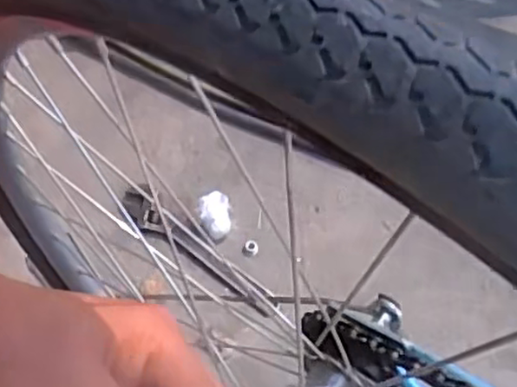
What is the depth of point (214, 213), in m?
0.819
